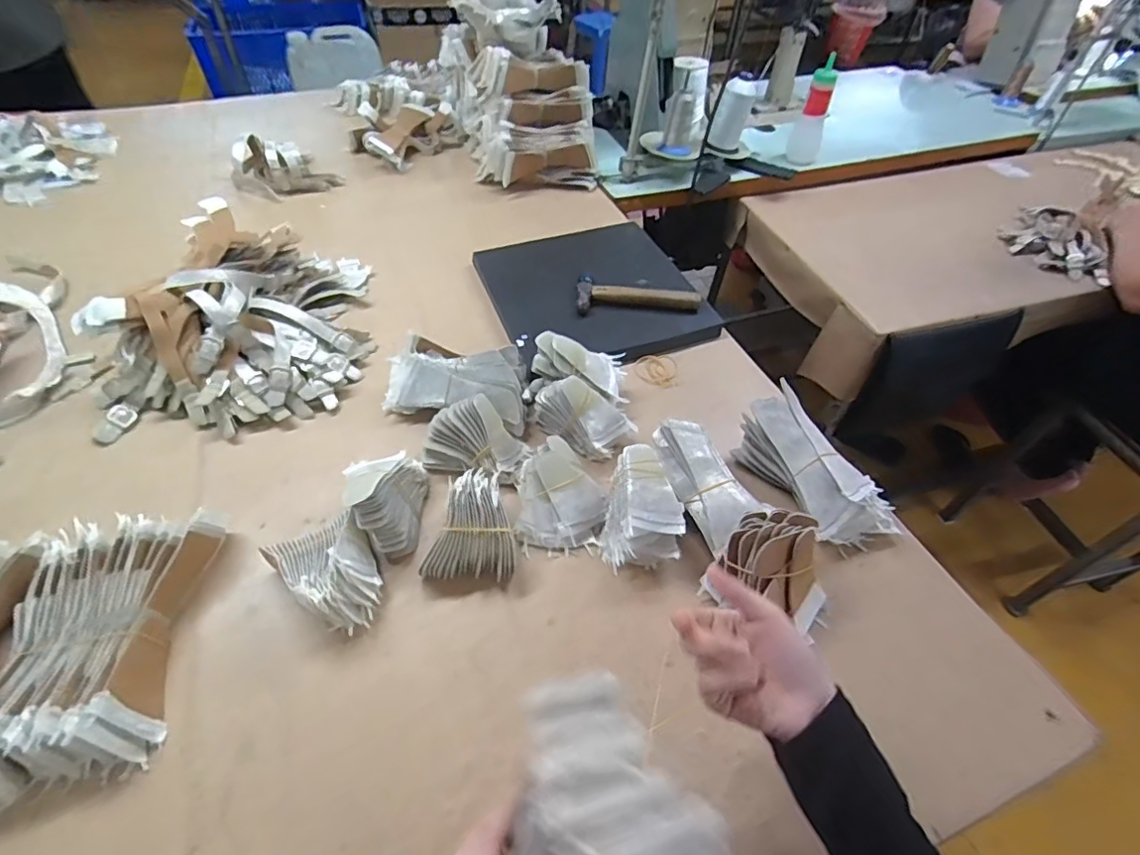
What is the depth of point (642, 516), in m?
0.559
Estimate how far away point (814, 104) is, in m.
1.130
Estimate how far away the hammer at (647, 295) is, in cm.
86.4
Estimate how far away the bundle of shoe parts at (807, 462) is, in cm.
64.6
